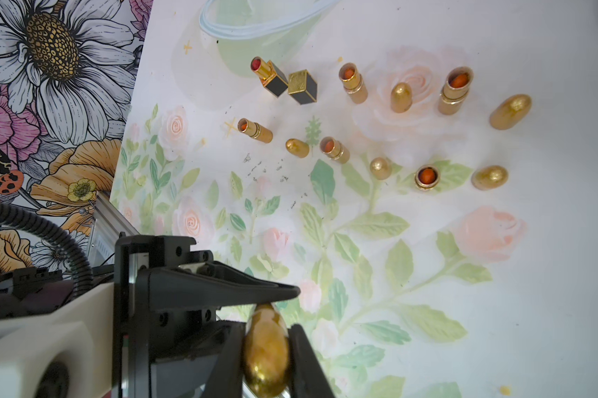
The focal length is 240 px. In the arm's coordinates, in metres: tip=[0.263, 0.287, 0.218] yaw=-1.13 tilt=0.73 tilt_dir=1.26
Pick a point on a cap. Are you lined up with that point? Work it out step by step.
Cap: at (265, 355)
Going straight down, the gripper lands at: (267, 334)
Error right in the image: about 0.006 m
Error up in the image: about 0.001 m
Image right, in the arm's axes = (cos(yaw), sin(yaw)) = (cos(-1.13), sin(-1.13)) = (0.427, -0.904)
Image up, in the arm's axes = (-sin(yaw), cos(yaw)) = (0.904, 0.427)
Move = error right * image right + error up * image up = 0.006 * (0.427, -0.904) + 0.001 * (0.904, 0.427) = (0.003, -0.005) m
Target = tip + move = (0.263, 0.287) + (0.003, -0.005) = (0.266, 0.282) m
Distance to move = sqrt(0.003^2 + (-0.005)^2) = 0.006 m
Lined up (within 0.02 m)? 0.006 < 0.02, so yes
